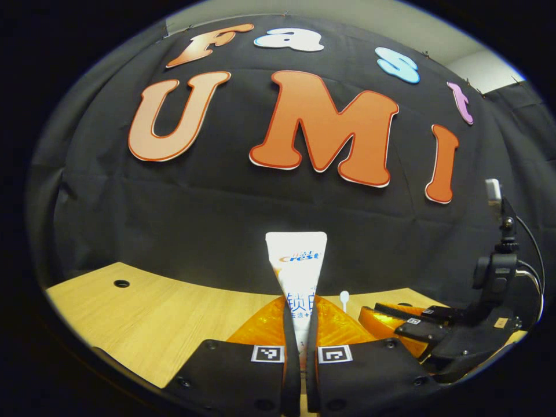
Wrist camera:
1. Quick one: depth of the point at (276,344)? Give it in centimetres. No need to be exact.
Roughly 7 cm.
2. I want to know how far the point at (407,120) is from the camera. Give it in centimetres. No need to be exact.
Roughly 41 cm.
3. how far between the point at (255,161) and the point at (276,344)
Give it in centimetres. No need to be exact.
Roughly 42 cm.
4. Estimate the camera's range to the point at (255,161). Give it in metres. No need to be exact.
Roughly 0.43 m.
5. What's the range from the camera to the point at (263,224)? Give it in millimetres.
Roughly 458 mm.
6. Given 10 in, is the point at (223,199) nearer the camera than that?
Nope.
